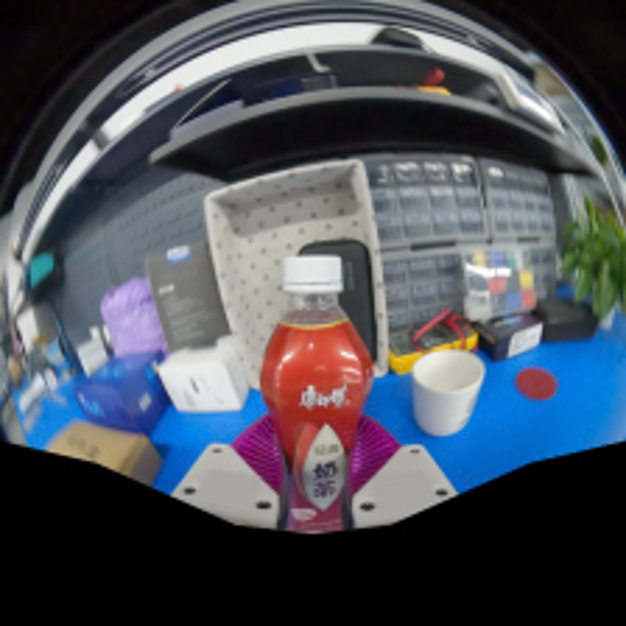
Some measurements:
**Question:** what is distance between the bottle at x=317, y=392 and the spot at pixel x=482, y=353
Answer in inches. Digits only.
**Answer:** 16.9

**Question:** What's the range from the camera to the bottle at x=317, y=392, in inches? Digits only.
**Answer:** 3.8

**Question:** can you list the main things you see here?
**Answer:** there's a drink bottle, a cup, several boxes, a dotted bin, a purple bag, storage drawers, a yellow and black device and a plant.

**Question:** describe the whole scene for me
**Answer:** it's a cluttered workbench seen through a wide, curved lens, with a gripper holding or reaching for a drink bottle up front. boxes, a cup and other bits sit around on the work surface. behind them are a dotted bin, small storage drawers and a shelf, with a leafy plant off to the right.

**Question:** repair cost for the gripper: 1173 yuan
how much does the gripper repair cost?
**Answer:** the gripper repair costs 1173 yuan.

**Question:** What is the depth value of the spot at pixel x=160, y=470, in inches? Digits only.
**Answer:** 9.3

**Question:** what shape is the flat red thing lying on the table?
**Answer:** round, like a disc

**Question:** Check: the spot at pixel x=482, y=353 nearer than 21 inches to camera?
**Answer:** yes

